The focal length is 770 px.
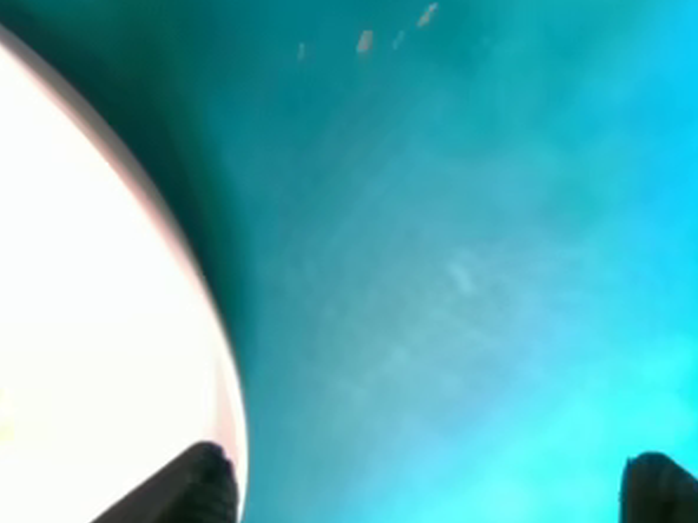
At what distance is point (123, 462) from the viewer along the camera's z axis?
0.567ft

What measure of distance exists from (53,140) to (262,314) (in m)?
0.052

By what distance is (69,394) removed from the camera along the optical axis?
6.49 inches

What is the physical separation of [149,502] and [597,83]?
9.9cm

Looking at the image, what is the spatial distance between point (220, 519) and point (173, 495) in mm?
16

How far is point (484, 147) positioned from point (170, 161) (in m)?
0.058

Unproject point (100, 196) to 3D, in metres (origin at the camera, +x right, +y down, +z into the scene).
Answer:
(-0.044, -0.012, 0.143)

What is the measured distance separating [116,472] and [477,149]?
0.343 ft

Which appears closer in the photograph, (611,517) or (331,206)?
(331,206)

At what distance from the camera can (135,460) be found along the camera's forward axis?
172 millimetres

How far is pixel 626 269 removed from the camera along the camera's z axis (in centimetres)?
15.0

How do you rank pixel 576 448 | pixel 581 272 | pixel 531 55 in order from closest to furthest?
1. pixel 531 55
2. pixel 581 272
3. pixel 576 448

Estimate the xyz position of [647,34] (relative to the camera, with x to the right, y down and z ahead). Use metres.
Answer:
(0.052, -0.040, 0.127)

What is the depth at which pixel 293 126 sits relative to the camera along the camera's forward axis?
14.0 cm

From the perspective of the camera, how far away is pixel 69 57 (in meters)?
0.136

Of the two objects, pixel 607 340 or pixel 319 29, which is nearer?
pixel 319 29

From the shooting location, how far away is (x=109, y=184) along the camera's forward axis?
14.1cm

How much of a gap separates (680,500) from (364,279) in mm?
87

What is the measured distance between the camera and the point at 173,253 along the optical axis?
0.147 m

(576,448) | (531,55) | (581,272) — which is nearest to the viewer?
(531,55)

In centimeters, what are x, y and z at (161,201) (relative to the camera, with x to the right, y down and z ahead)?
(-3.5, -1.2, 14.8)

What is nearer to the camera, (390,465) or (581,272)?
(581,272)

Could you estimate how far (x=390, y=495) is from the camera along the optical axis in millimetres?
183
